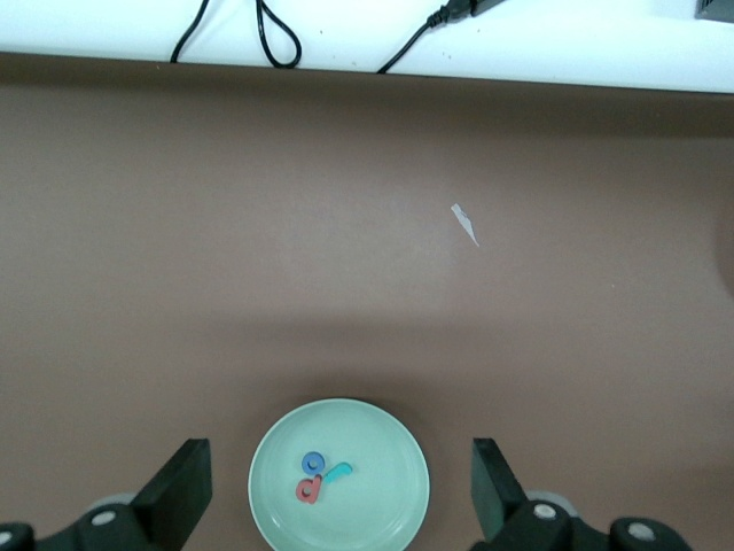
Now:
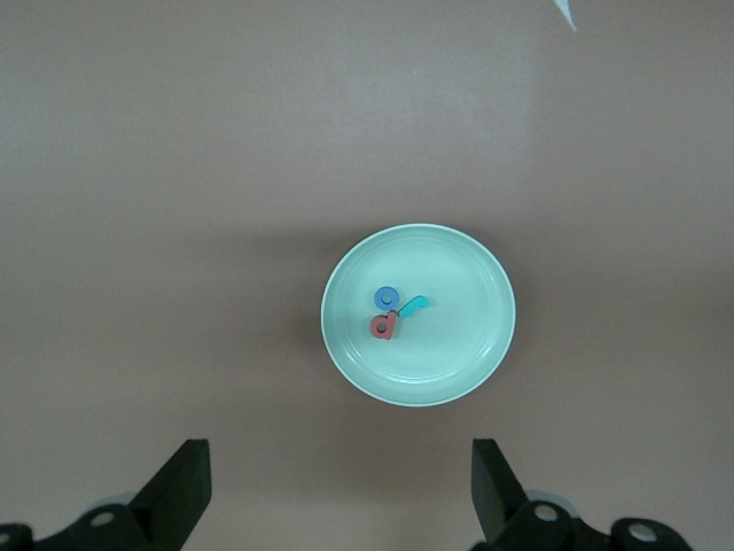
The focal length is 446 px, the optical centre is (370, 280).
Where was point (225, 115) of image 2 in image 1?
[185, 292]
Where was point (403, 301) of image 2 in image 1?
[328, 466]
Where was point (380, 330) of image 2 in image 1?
[305, 493]
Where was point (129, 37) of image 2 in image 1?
[114, 226]
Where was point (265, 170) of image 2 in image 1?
[214, 340]
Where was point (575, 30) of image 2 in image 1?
[479, 247]
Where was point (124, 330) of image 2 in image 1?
[60, 478]
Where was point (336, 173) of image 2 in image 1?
[276, 347]
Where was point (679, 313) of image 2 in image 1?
[584, 492]
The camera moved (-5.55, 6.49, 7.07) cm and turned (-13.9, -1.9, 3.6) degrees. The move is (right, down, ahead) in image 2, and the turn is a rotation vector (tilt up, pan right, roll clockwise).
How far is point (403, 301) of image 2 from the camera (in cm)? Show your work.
In image 1: (328, 466)
Lens distortion: small
Without the rotation = (328, 466) rotated by (13.9, 1.9, -3.6) degrees = (353, 350)
Disparity in x = 353 - 403 = -50 px
Pixels from centre = 353 - 370 = -17 px
Depth = (focal length * move right - pixels from centre * move ahead) / disparity = (446 * (-5.55) - (-17) * 7.07) / (-50) = (-2475.3 - (-120.19)) / (-50) = -2355.11 / (-50) = 47.1 cm
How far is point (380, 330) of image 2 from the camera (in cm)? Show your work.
In image 1: (305, 493)
Lens distortion: small
Without the rotation = (305, 493) rotated by (13.9, 1.9, -3.6) degrees = (334, 374)
Disparity in x = 334 - 380 = -46 px
Pixels from centre = 334 - 370 = -36 px
Depth = (focal length * move right - pixels from centre * move ahead) / disparity = (446 * (-5.55) - (-36) * 7.07) / (-46) = (-2475.3 - (-254.52)) / (-46) = -2220.78 / (-46) = 48.3 cm
